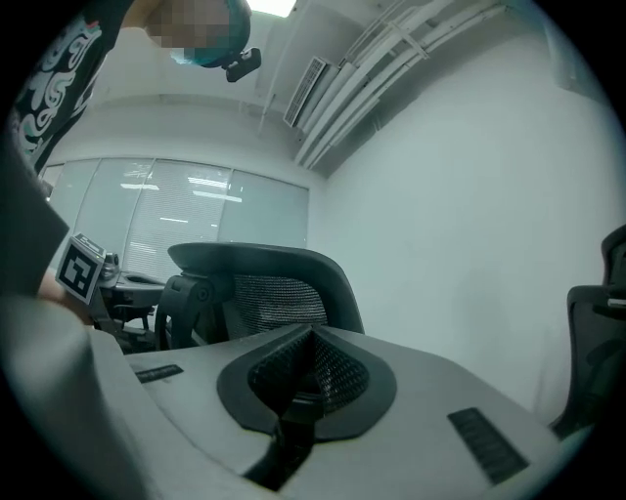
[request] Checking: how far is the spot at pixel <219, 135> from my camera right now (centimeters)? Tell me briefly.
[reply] Looking through the camera, the spot at pixel <219, 135> is about 156.8 cm away.
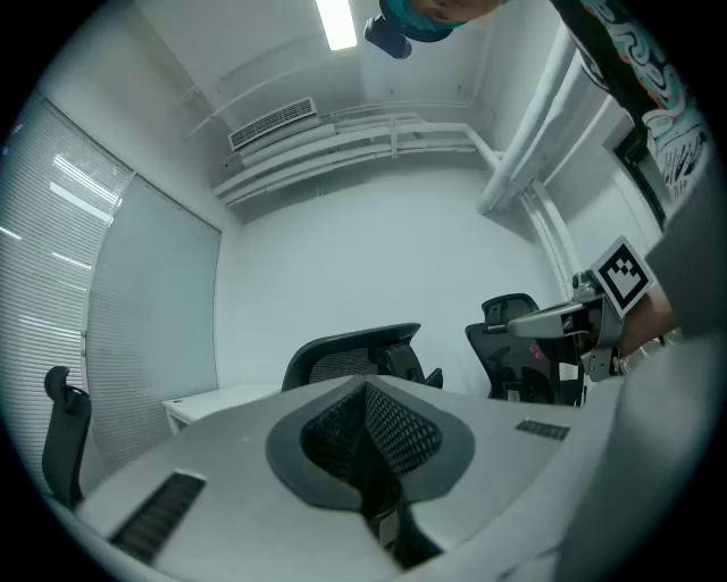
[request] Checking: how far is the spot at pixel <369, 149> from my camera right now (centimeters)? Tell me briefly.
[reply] Looking through the camera, the spot at pixel <369, 149> is about 141.9 cm away.
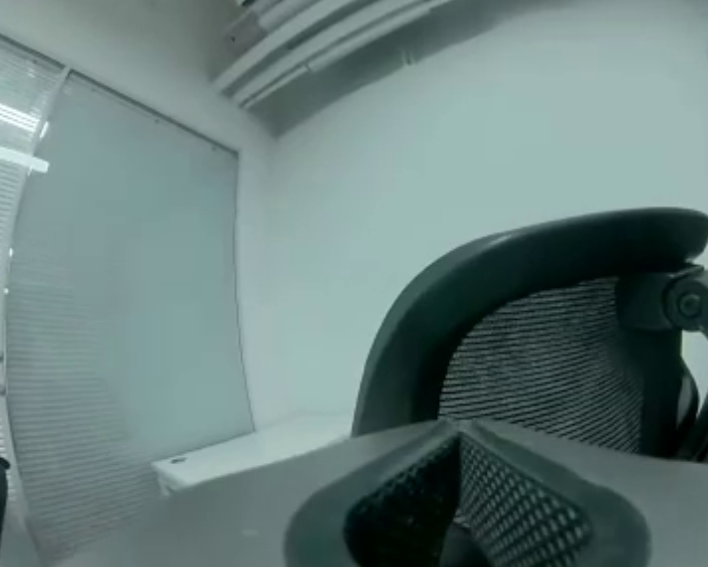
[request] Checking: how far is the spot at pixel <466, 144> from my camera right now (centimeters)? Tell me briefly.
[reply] Looking through the camera, the spot at pixel <466, 144> is about 131.2 cm away.
